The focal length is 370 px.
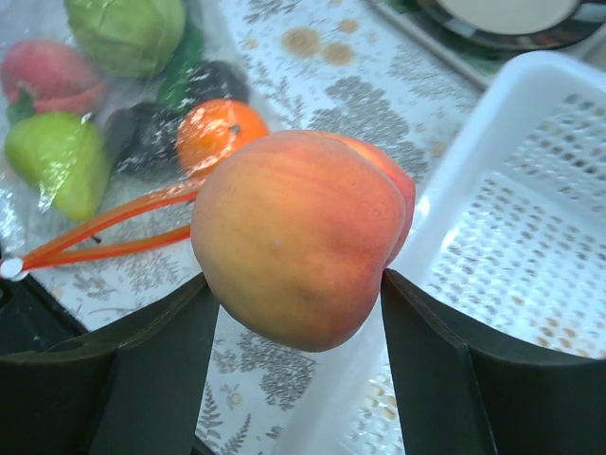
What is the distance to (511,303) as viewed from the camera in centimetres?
30.9

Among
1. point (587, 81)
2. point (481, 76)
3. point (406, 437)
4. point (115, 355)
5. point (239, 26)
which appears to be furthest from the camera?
point (239, 26)

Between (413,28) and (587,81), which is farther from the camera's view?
(413,28)

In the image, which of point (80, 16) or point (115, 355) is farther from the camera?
point (80, 16)

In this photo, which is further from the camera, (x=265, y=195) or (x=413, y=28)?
(x=413, y=28)

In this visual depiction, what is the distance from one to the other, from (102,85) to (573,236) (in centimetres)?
42.2

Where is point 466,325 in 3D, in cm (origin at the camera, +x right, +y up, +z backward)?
(3.9, -2.2, -8.8)

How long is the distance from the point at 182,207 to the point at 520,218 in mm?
303

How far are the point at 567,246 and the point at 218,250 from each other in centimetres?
33.2

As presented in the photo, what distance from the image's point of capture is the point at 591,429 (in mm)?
43

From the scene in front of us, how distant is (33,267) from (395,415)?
0.951 ft

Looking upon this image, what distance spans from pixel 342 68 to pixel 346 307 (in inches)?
12.66

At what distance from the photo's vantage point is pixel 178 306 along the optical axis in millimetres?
101

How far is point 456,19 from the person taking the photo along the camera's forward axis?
366 mm

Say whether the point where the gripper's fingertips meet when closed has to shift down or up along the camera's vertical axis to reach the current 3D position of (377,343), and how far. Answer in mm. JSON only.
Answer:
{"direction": "down", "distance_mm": 71}

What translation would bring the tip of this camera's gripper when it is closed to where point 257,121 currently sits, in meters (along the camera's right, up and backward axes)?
(-0.034, 0.104, -0.138)

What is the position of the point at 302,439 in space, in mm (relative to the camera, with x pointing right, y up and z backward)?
(-1, -157, -280)

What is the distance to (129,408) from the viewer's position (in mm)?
69

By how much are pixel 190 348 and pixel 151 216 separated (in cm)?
25.2

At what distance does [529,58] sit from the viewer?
25.8 centimetres

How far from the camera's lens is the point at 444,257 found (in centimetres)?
32.1

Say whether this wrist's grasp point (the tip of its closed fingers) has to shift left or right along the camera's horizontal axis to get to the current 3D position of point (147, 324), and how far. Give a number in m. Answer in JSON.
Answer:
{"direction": "left", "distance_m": 0.036}

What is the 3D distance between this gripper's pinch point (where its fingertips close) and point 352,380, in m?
0.178

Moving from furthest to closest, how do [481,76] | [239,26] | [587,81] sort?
[239,26] > [481,76] > [587,81]

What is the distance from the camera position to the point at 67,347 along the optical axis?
2.90 inches

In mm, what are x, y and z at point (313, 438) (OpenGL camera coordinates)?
(8, -157, -280)

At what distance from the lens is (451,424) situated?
0.073 m
